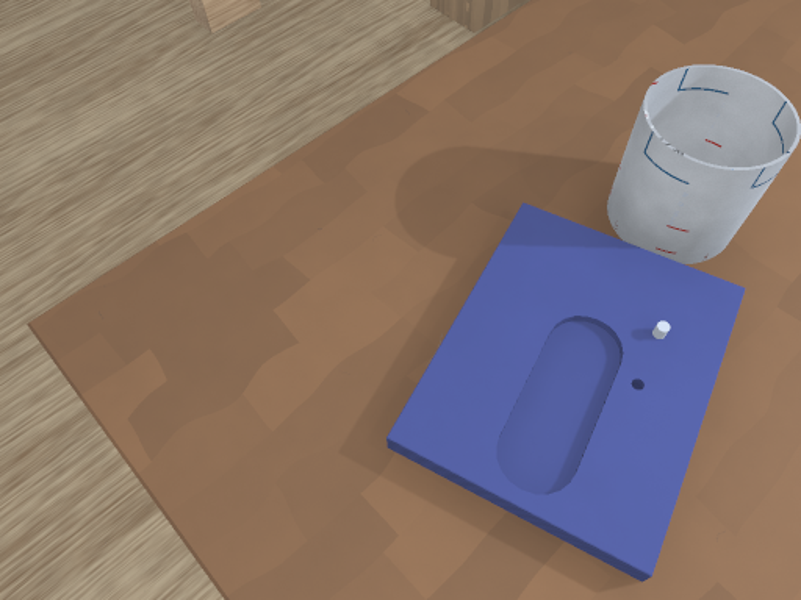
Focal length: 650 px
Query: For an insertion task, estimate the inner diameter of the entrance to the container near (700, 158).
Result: 79 mm.
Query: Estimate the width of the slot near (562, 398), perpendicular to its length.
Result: 42 mm.
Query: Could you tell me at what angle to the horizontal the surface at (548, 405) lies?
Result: 0°.
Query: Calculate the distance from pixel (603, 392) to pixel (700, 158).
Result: 188 mm.
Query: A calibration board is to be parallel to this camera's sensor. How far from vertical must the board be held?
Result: 58°.
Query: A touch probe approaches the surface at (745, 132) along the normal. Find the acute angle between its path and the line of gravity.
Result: 89°.
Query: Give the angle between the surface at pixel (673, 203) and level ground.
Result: 89°.
